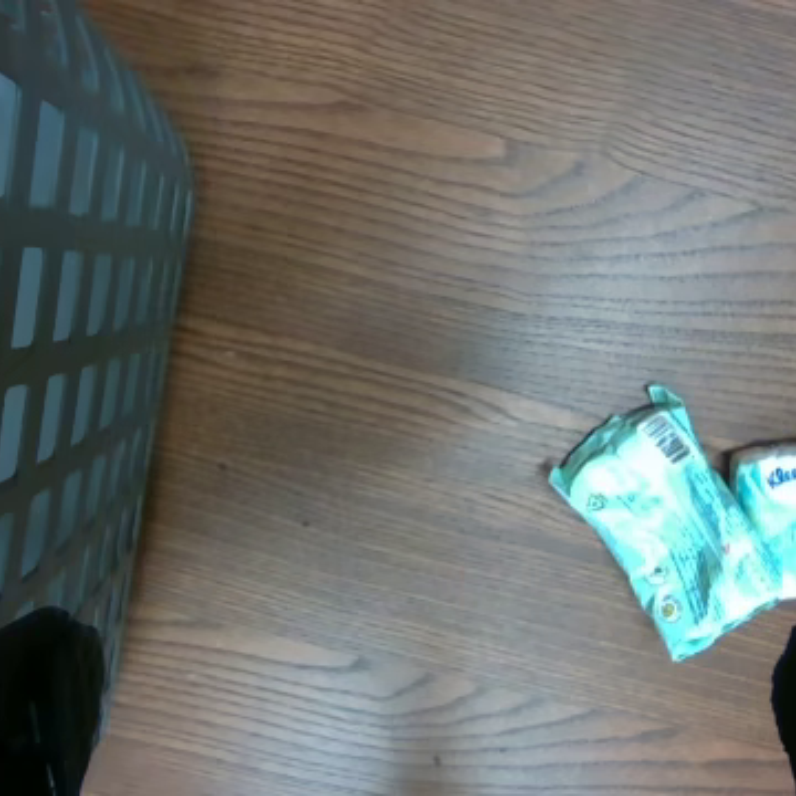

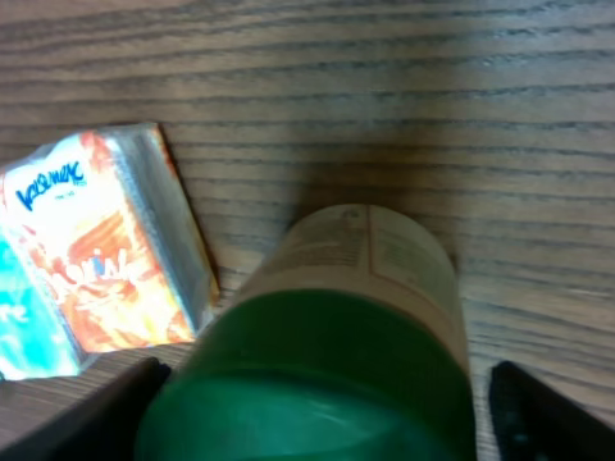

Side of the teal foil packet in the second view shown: left.
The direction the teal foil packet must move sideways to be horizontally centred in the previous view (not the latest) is left.
